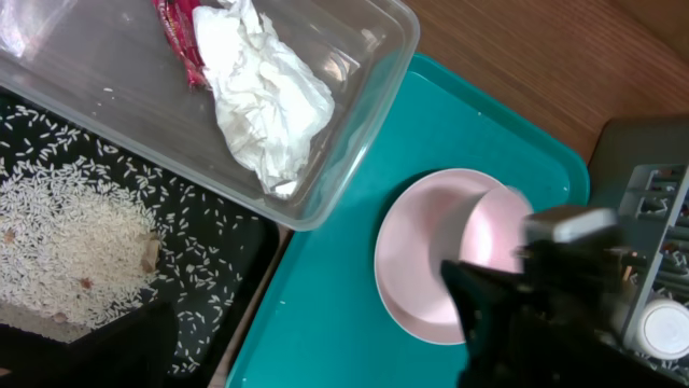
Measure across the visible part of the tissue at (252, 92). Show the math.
Physical span ~ 8.7 cm
Edge pixels: (218, 123), (296, 56)
Span in pixels = sqrt((296 - 218)**2 + (123 - 56)**2) = 103 px
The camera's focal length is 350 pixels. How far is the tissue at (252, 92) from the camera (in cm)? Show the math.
Distance = focal length * physical span / span in pixels = 350 * 8.7 / 103 = 29.6 cm
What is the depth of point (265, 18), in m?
0.30
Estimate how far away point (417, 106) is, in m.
0.37
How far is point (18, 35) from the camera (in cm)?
27.9
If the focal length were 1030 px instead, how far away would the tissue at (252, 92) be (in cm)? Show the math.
Distance = focal length * physical span / span in pixels = 1030 * 8.7 / 103 = 87.0 cm
